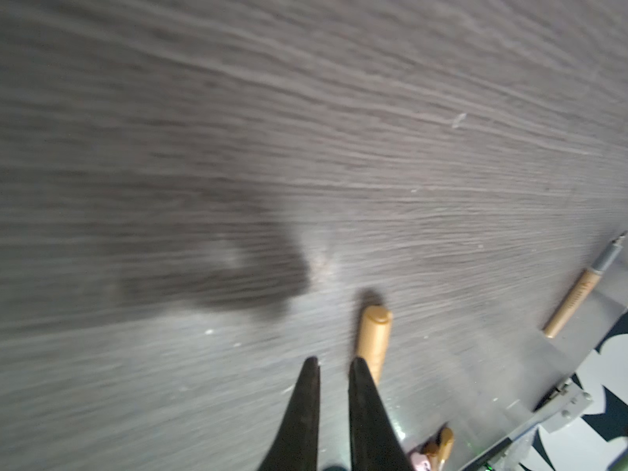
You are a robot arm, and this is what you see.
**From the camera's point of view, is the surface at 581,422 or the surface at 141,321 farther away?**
the surface at 581,422

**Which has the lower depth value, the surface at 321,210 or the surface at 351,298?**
the surface at 321,210

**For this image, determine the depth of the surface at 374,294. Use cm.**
approx. 12.1 centimetres

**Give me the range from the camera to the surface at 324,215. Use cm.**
approx. 8.9 centimetres

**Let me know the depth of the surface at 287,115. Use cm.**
approx. 6.9 centimetres

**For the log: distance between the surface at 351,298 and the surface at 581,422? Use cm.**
approx. 85.6 centimetres

